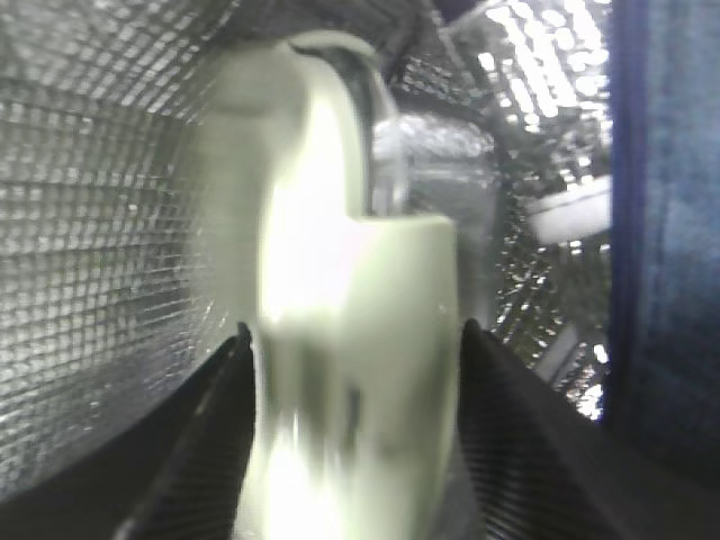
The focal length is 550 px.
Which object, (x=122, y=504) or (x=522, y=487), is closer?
(x=122, y=504)

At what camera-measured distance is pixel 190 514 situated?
76mm

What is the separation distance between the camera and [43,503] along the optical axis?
62mm

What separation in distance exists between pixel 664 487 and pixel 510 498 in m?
0.028

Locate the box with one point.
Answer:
[338,339]

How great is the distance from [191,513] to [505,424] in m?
0.049

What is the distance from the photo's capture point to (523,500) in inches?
3.21

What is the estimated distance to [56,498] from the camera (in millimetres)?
63

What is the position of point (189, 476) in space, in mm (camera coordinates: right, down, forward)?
(-23, 31, 75)

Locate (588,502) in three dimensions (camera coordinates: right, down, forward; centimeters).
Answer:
(2.5, 2.8, 6.2)

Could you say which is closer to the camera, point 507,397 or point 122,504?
point 122,504

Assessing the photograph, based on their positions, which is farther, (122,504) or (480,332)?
(480,332)

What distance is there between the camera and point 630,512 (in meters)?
0.060

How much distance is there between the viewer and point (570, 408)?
8.6cm

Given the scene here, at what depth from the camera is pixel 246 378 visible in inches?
4.18

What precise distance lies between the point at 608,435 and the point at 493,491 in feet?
0.088

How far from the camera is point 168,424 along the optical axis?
8.1 centimetres
